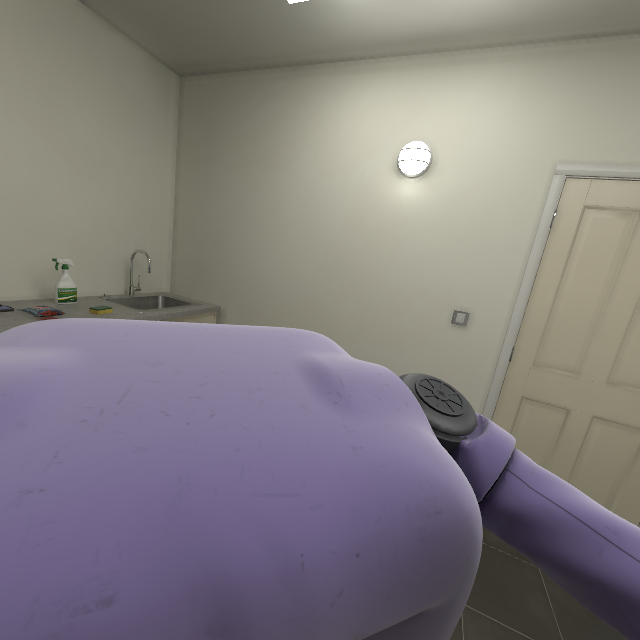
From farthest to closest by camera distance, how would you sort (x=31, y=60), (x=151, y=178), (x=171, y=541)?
(x=151, y=178) > (x=31, y=60) > (x=171, y=541)

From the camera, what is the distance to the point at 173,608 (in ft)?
0.389

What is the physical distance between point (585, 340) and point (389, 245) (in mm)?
1161

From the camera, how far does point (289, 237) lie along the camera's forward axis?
6.904ft

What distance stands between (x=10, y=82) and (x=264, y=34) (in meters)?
1.334

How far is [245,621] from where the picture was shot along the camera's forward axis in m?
0.127

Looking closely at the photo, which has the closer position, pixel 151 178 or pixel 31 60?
pixel 31 60

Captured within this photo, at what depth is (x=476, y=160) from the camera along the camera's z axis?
1608 mm

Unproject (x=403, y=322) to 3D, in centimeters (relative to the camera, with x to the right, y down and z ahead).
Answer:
(53.6, 1.6, 187.9)

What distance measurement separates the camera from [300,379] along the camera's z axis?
274 mm

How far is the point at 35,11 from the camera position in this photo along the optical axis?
1.501 metres

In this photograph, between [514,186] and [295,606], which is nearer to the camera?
[295,606]

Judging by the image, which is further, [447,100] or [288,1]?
[447,100]

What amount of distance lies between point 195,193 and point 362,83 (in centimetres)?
145.8

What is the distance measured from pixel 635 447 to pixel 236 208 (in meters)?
2.835

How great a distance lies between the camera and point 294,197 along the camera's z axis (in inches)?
80.60

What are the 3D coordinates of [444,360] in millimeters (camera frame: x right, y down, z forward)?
(772, 251, 1815)

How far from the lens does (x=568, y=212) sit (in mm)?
1490

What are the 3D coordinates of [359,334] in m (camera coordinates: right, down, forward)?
(0.270, 0.099, 2.003)

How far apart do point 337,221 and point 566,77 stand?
1.312 m

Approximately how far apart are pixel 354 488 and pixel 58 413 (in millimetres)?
185

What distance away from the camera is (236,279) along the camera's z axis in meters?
2.332

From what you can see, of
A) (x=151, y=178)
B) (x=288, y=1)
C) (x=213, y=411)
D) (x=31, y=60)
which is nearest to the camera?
(x=213, y=411)
